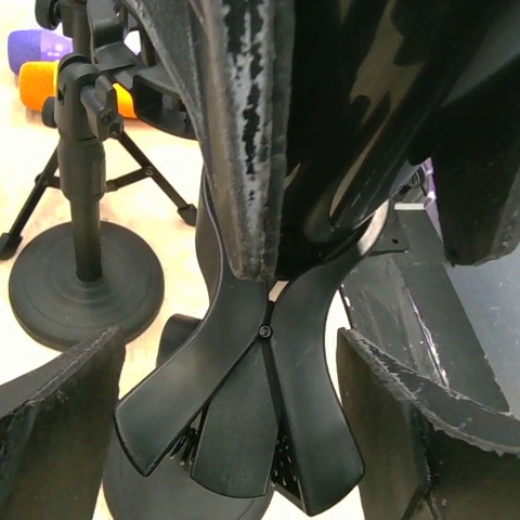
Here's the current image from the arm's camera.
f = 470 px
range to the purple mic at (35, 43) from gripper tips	411 mm
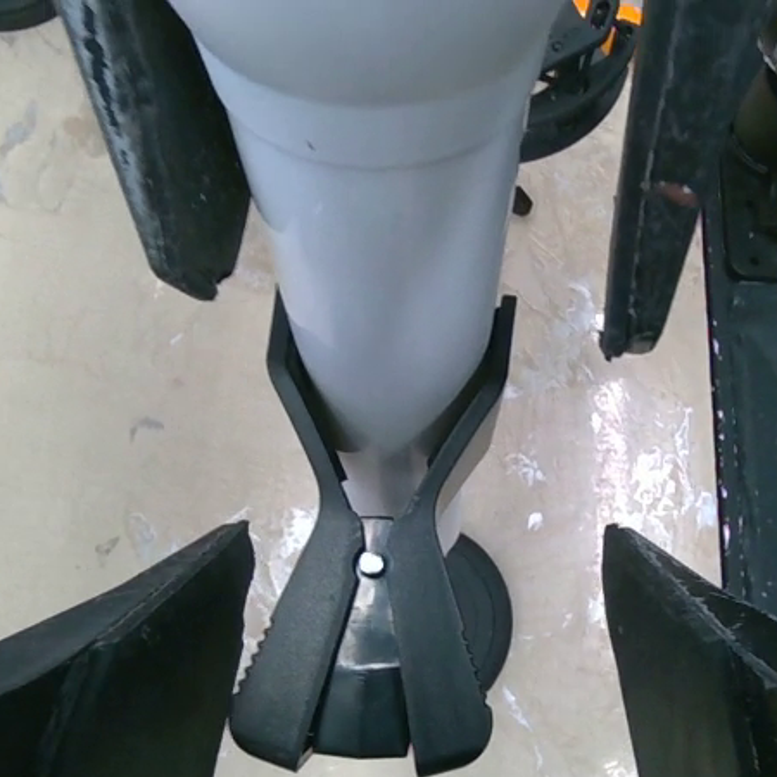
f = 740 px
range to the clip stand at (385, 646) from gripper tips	34 mm
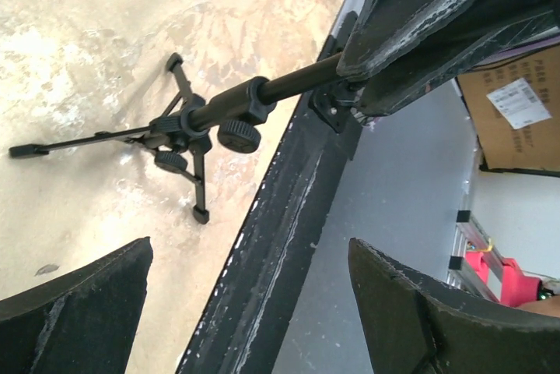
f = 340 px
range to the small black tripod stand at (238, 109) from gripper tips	67 mm
